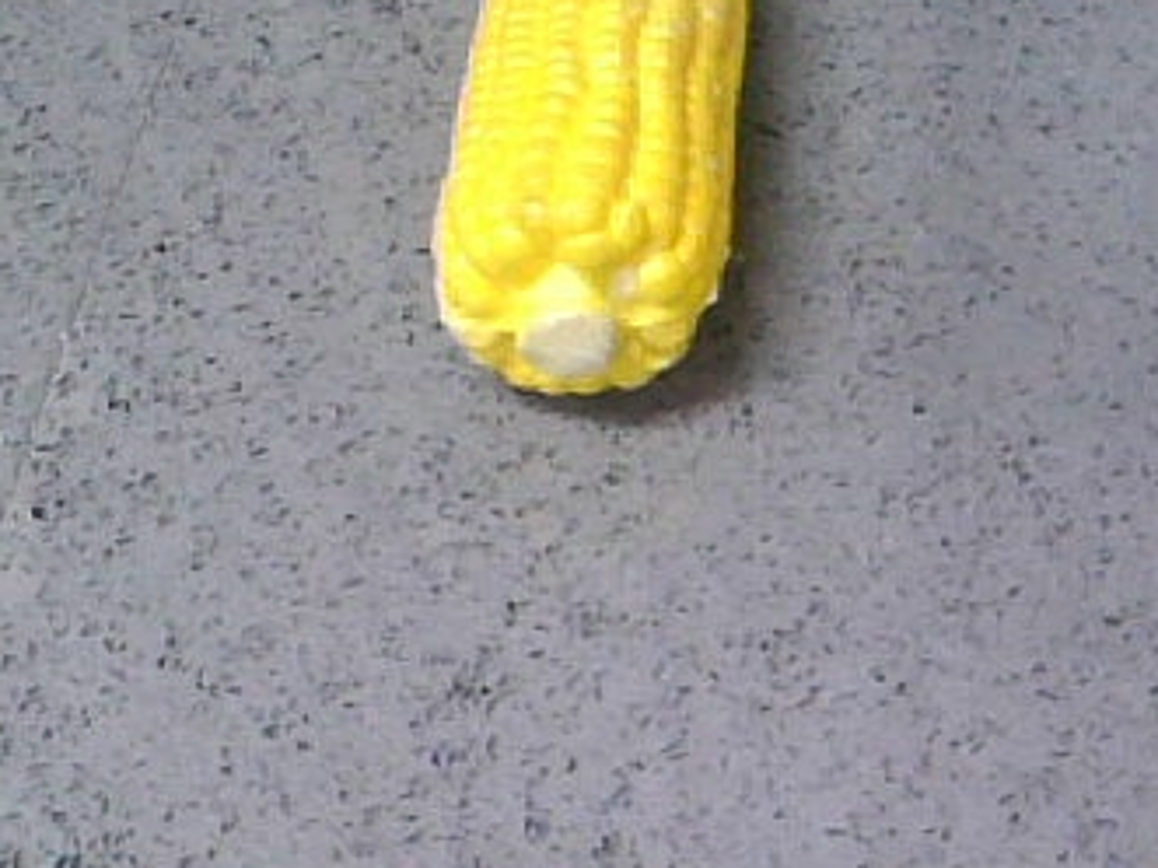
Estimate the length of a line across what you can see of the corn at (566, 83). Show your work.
Real size ≈ 4.6 cm
Edges: (468, 76), (737, 97)
Size in the image = sqrt((737 - 468)^2 + (97 - 76)^2) = 270 px
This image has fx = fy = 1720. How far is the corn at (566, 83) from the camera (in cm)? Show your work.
Depth = focal length * real size / size in the image = 1720 * 4.6 / 270 = 29.3 cm
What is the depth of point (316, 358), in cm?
30.9
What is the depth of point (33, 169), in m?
0.334
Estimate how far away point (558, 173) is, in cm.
27.0
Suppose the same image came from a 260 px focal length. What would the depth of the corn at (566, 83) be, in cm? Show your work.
Depth = focal length * real size / size in the image = 260 * 4.6 / 270 = 4.4 cm
